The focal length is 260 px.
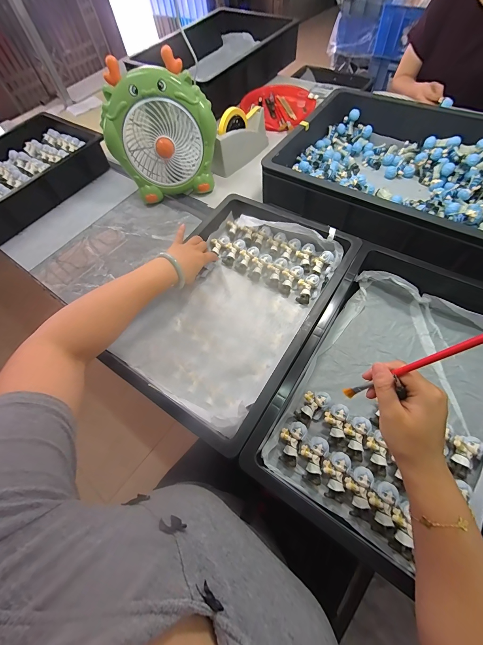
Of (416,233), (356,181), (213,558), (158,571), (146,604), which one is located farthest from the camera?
(356,181)

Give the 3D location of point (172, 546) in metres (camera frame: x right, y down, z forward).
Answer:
(-0.058, 0.188, 0.216)

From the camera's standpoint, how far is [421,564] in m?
0.239

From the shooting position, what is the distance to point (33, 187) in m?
0.665

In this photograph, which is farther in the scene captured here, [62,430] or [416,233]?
[416,233]

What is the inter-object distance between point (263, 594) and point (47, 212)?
0.944 m

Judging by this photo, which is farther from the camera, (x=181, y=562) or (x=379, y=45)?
(x=379, y=45)

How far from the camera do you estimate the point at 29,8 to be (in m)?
1.516

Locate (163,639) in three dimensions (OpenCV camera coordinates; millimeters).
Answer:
(-51, 206, 167)

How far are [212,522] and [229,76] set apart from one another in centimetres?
115.5

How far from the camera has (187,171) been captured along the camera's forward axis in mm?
725

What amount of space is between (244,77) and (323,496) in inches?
47.72

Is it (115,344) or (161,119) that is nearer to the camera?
(115,344)

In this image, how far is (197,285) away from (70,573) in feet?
1.430

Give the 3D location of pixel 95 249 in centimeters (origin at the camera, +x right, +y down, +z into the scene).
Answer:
(-37.3, -18.6, 65.3)

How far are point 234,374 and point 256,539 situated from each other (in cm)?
22.1

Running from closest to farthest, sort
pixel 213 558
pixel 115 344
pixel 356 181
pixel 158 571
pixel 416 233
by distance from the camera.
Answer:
1. pixel 158 571
2. pixel 213 558
3. pixel 115 344
4. pixel 416 233
5. pixel 356 181

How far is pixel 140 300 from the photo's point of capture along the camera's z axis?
0.384m

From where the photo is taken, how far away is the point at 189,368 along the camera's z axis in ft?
1.490

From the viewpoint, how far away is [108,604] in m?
0.159

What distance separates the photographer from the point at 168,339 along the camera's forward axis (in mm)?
480

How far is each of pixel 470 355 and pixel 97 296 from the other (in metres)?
0.622

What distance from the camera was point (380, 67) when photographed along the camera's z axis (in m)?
1.625
